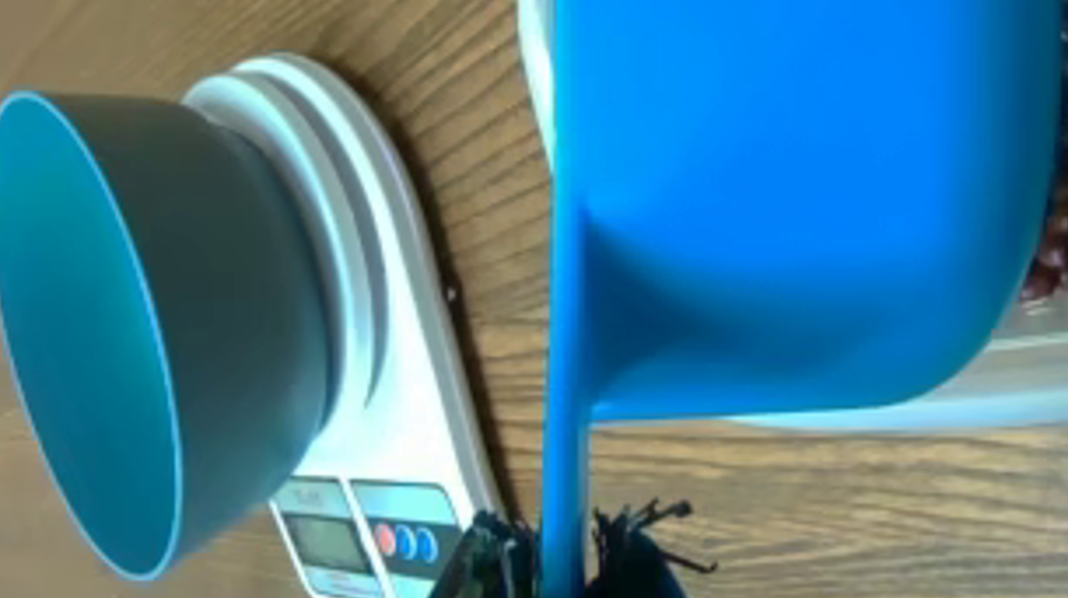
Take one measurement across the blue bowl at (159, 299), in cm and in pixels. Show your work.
Physical size ≈ 13.8 cm
Edge pixels: (114, 100), (211, 537)
Apparent size = √((211 − 114)² + (537 − 100)²) = 448 px
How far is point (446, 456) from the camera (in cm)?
37.4
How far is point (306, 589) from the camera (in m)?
0.483
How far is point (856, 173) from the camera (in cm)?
9.8
